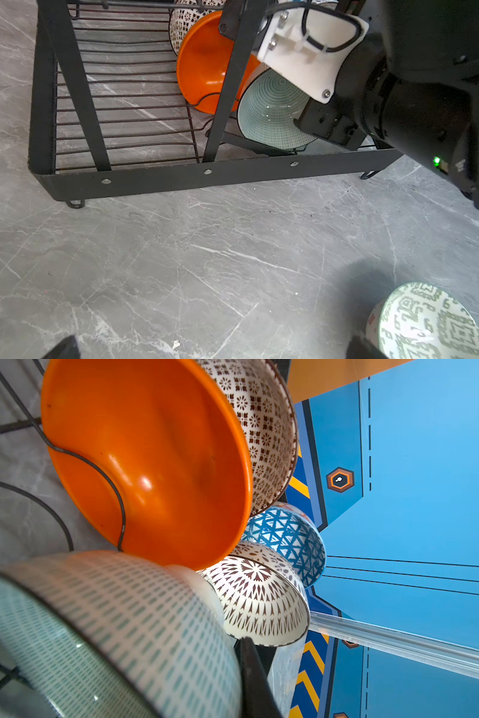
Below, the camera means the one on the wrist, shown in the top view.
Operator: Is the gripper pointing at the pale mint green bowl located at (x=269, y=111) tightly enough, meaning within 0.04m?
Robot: no
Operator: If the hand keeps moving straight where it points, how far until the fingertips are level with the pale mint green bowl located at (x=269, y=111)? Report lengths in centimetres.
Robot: 22.8cm
